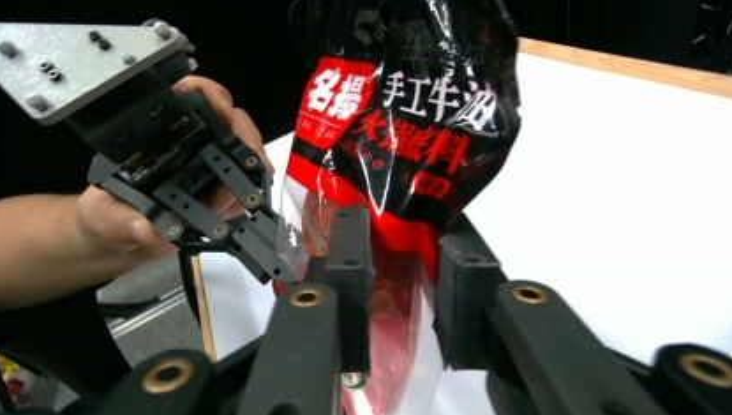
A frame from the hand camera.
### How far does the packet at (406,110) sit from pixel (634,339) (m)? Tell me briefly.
That's roughly 0.22 meters.

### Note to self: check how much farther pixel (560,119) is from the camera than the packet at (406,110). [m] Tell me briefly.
0.31 meters.

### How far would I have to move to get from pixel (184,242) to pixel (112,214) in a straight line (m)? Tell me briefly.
Approximately 0.04 meters.

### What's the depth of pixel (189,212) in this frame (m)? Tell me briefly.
Roughly 0.18 meters from the viewpoint.

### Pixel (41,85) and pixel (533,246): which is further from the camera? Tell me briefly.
Pixel (533,246), by depth.

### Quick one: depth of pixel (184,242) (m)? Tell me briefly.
It's roughly 0.18 meters from the lens.

